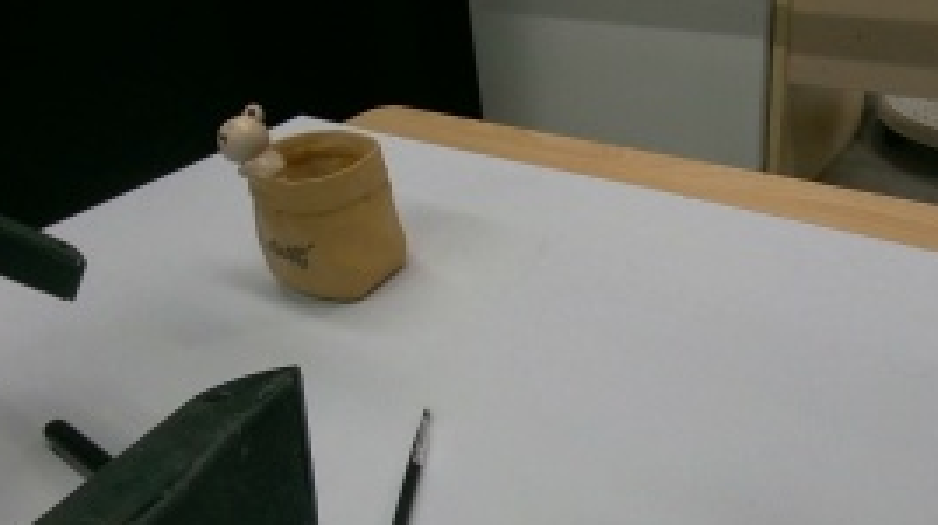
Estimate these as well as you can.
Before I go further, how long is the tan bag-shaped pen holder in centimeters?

10.1 cm

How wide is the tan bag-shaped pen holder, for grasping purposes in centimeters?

7.2 cm

